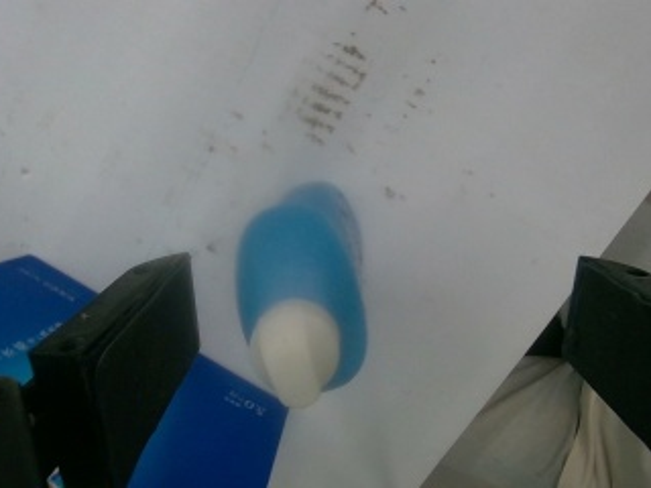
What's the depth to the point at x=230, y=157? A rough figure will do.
That's 0.33 metres.
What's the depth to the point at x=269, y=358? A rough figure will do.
That's 0.15 metres.
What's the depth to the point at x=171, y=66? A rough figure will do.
That's 0.32 metres.
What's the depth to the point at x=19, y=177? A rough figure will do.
That's 0.35 metres.
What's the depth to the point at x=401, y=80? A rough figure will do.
That's 0.31 metres.
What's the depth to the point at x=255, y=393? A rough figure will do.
That's 0.36 metres.
